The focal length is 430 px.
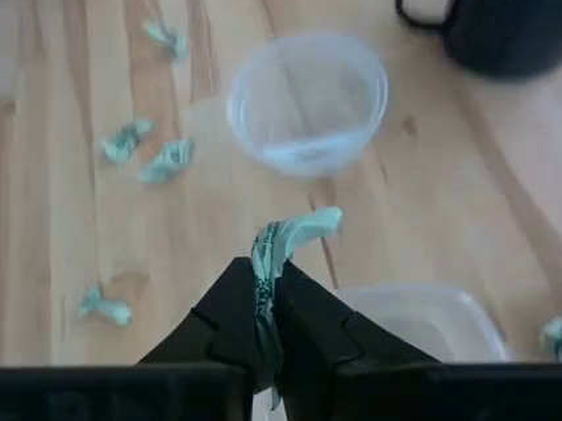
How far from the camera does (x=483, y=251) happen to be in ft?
0.931

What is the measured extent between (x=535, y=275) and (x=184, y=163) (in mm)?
254

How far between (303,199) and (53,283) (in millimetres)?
216

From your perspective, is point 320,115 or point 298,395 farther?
point 320,115

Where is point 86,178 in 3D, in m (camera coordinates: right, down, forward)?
(-0.175, -0.029, 0.367)

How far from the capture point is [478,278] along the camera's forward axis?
0.914 ft

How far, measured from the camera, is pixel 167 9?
1.391 feet

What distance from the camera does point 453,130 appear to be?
12.48 inches

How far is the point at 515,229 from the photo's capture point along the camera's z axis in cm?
28.5

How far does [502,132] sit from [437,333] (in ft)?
0.474

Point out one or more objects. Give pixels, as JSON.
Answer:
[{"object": "green-and-white packet", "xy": [302, 228]}]

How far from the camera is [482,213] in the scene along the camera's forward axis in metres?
0.292

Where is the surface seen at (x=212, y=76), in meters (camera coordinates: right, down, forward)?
(-0.062, -0.120, 0.380)

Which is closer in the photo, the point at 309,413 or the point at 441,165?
the point at 309,413

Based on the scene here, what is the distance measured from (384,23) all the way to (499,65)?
0.327 ft

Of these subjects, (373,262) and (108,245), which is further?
(108,245)

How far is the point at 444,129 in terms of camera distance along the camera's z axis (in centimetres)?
31.9

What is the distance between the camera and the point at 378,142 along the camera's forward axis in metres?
0.325
